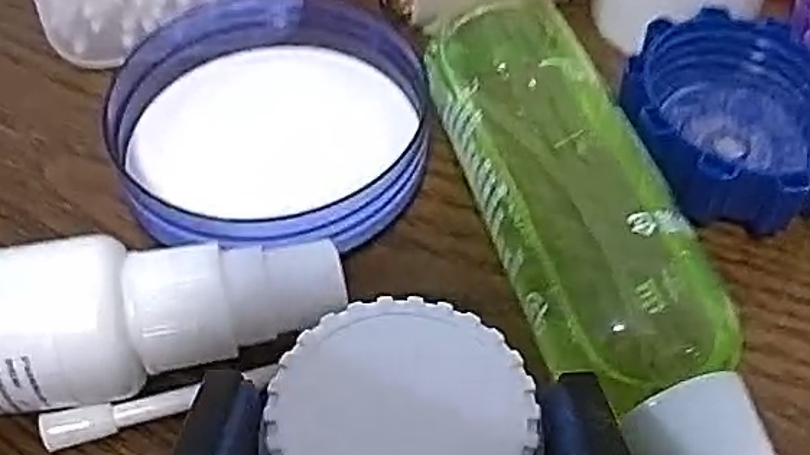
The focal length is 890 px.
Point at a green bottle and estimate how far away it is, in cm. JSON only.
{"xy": [575, 195], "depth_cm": 14.5}
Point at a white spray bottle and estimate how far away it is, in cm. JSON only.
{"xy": [41, 311], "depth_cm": 13.0}
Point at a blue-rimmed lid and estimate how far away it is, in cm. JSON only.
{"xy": [267, 137], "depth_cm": 18.4}
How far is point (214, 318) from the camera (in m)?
0.136
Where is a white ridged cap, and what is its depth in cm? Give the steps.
Pixel: (402, 419)
Edge pixels: (263, 442), (539, 442)
Apparent size = 539 − 263 = 276 px
True size ≈ 3.6 cm
Distance from the camera = focal length × true size / apparent size = 890 × 3.6 / 276 = 11.6 cm
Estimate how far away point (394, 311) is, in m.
0.122
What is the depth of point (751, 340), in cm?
15.7
